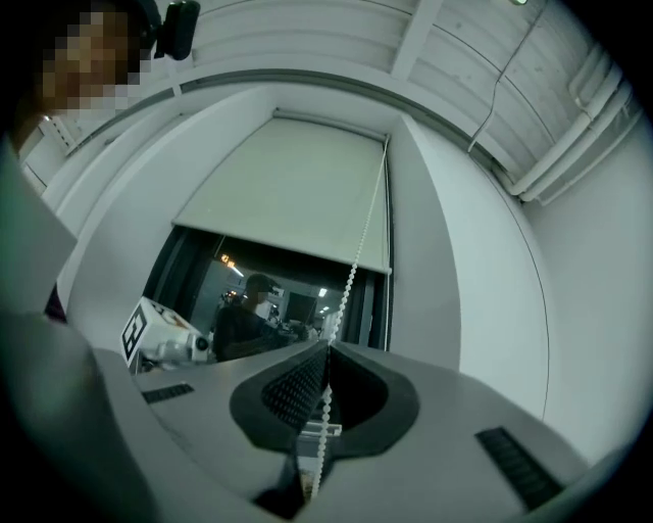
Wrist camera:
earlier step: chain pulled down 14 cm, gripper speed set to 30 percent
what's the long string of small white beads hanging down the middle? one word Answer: chain
Nearer to camera: the point at (360,277), or the point at (288,147)? Answer: the point at (360,277)
I'm trying to figure out if the point at (314,318) or the cream roller blind at (296,194) is closer to the camera. Which? Answer: the point at (314,318)
If you measured straight from the cream roller blind at (296,194) to the point at (453,216) with a ruler, what would you get (m)? Roughly is fine. Answer: ~0.48 m
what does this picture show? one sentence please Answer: a gripper's jaws are around a white beaded chain that hangs from a roller blind over a dark window.
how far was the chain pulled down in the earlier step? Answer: it was pulled down 14 cm.
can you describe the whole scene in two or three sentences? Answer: a wide-angle view looks up at a partly lowered pale blind in a white-walled room, with a beaded chain running down between the grey and black gripper jaws. a person with a blurred face is at the upper left, and the dark window glass shows a figure in a cap. there are white pipes near the ceiling on the right.
